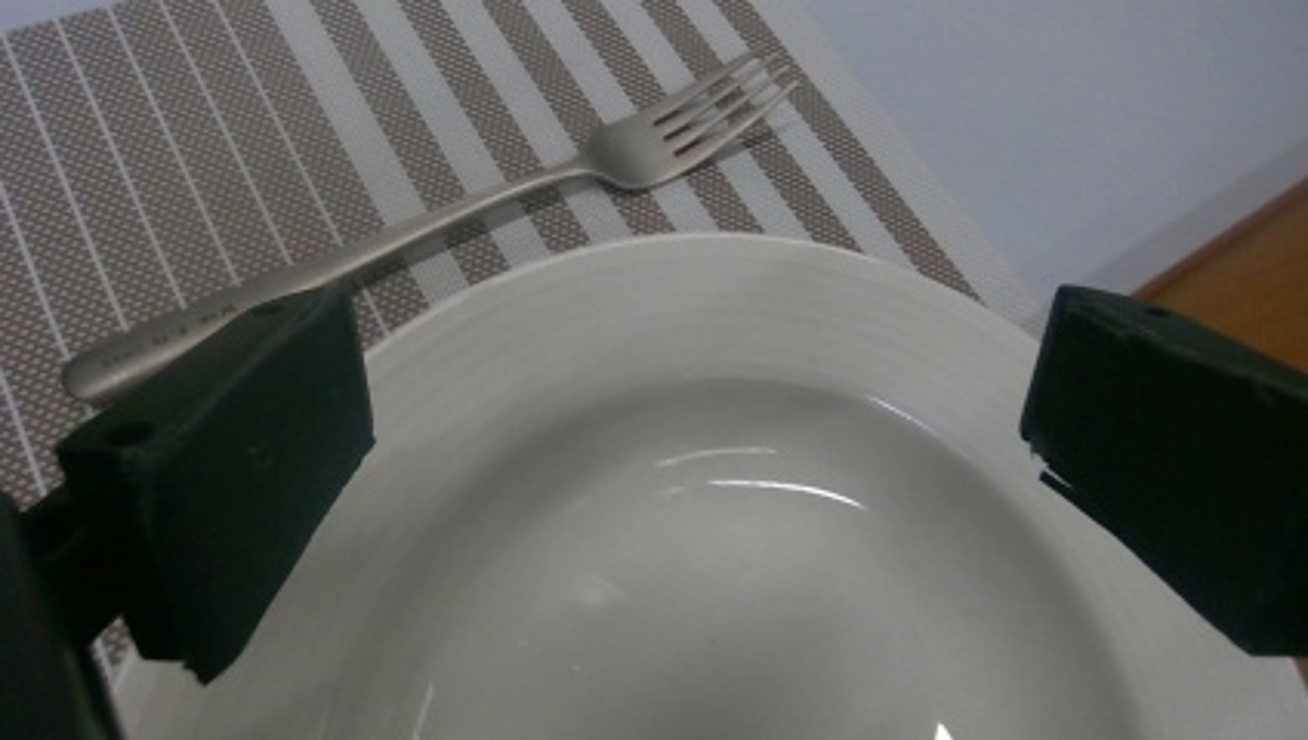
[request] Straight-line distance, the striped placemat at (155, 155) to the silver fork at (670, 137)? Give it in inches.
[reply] ~5.3 in
